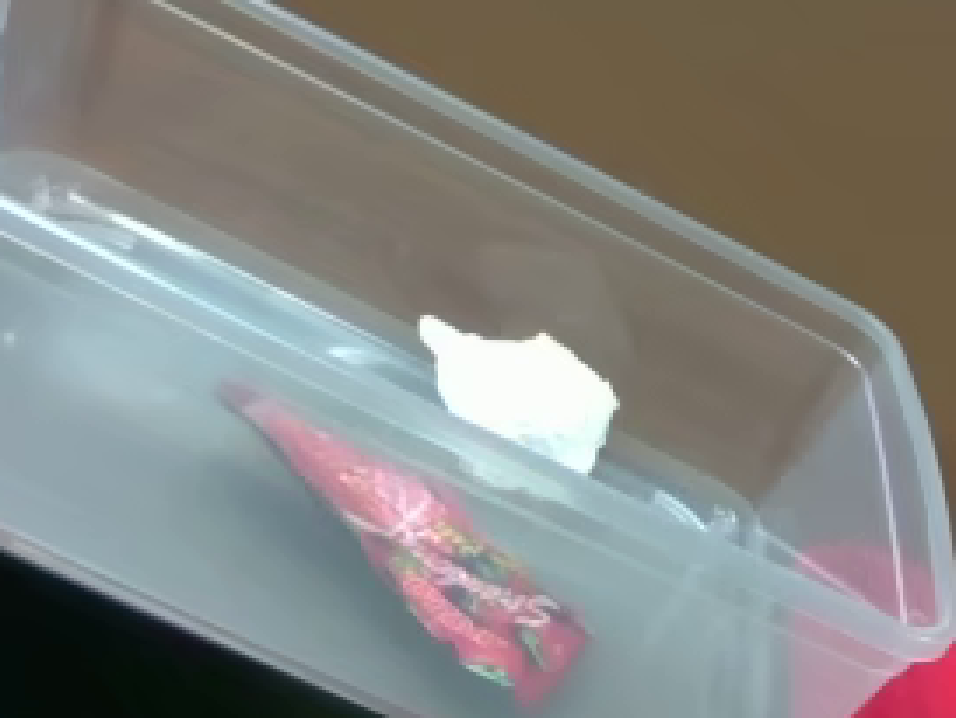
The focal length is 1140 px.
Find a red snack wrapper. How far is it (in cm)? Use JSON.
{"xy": [488, 618], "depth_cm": 28.1}
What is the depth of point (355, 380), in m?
0.242
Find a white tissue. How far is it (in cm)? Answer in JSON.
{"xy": [520, 390], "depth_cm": 37.7}
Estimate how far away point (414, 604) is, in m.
0.279
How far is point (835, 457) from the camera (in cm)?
39.4
